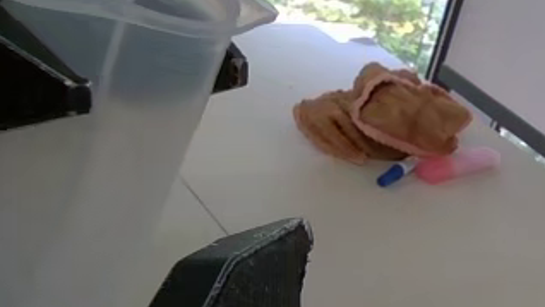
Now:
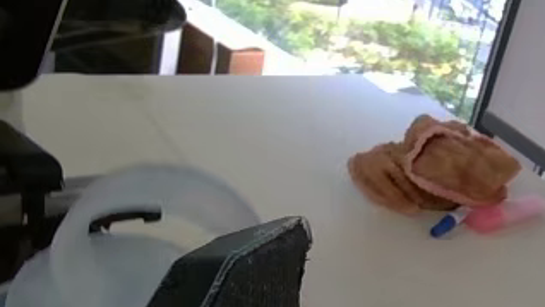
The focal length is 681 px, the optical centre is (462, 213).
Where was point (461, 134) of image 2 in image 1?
[411, 83]
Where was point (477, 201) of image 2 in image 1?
[426, 151]
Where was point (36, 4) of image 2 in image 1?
moved
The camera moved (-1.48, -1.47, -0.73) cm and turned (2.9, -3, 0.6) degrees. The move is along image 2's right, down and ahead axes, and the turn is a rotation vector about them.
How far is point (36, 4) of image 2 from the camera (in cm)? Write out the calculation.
In image 1: it moved, so can't triangulate
Depth ≈ 14.1 cm
